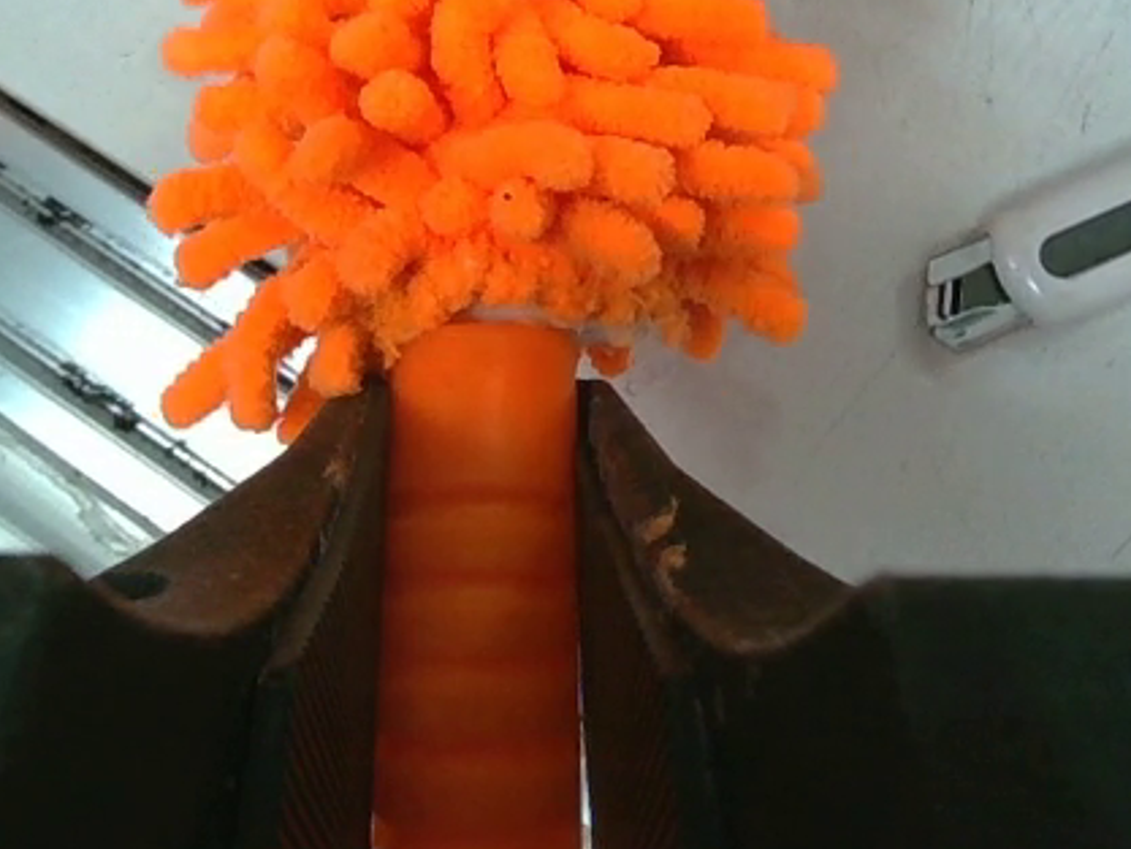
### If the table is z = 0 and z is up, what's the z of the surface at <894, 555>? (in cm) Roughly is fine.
0 centimeters

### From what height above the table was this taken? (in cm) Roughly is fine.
24 centimeters

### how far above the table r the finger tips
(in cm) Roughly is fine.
9 centimeters

